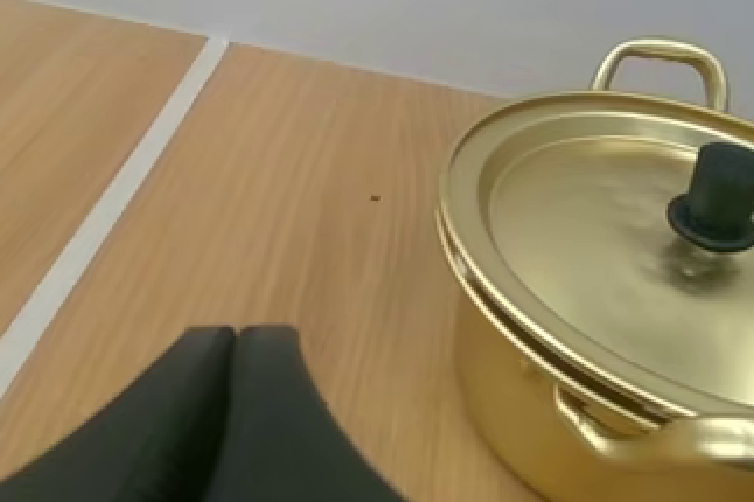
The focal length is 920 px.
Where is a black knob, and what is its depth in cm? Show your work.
Position in the image: (710, 218)
Endpoints: (706, 249), (734, 143)
Apparent size = sqrt((734 - 706)^2 + (249 - 143)^2) = 110 px
True size: about 3.4 cm
Depth = focal length * true size / apparent size = 920 * 3.4 / 110 = 28.4 cm
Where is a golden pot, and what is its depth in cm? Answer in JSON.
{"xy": [715, 337], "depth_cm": 24.9}
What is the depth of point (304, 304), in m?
0.351
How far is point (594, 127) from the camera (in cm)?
33.7
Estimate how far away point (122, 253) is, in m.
0.362
